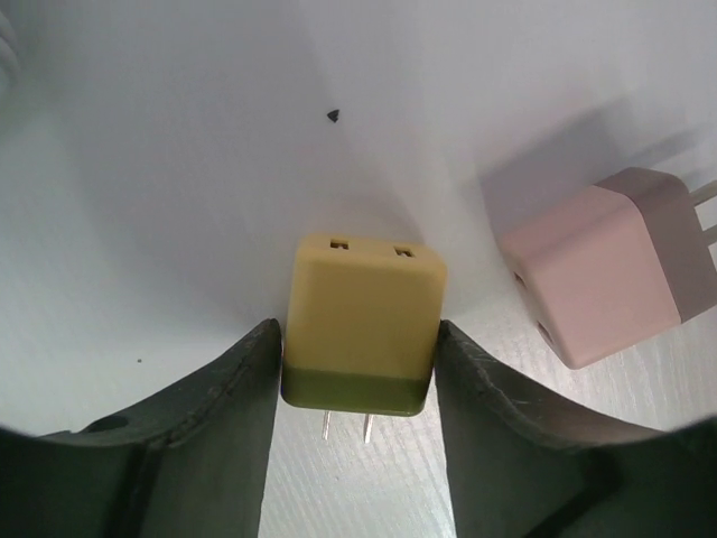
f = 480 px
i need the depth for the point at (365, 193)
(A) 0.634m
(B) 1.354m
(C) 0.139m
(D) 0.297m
C
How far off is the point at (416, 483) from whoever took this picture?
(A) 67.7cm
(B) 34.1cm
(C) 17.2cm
C
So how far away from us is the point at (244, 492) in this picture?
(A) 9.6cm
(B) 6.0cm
A
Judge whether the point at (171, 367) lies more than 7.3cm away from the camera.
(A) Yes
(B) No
A
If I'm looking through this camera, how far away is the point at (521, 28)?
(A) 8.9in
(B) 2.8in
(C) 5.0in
C
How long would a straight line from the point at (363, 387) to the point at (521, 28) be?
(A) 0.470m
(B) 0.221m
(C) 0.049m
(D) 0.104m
D
